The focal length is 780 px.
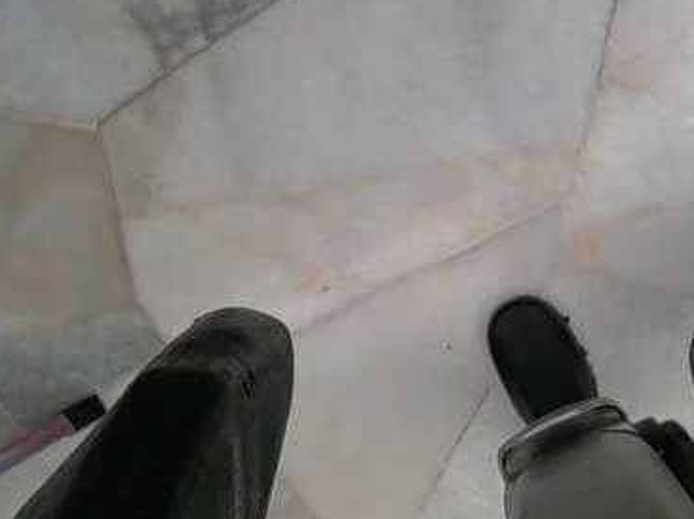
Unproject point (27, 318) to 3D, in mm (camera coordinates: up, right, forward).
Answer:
(-54, -284, 735)

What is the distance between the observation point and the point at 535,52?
1.999 feet

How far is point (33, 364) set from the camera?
0.740 meters

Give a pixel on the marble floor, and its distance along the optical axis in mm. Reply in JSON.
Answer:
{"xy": [345, 122], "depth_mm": 649}

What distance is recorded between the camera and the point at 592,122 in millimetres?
605

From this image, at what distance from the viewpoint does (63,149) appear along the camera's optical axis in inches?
27.82

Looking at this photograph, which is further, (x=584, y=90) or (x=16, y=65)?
(x=16, y=65)

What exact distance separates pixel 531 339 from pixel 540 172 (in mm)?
136

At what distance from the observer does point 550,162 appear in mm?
616

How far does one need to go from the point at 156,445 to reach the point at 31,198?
70.4cm

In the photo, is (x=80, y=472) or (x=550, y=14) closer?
(x=80, y=472)

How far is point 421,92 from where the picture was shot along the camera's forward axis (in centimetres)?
63.3

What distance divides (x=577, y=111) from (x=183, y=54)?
32.9cm

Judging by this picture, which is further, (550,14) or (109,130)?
(109,130)

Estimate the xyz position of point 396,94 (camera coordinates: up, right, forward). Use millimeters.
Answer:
(134, 42, 637)

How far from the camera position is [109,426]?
7.0 cm

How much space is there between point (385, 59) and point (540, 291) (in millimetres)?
229

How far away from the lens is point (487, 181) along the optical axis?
629mm
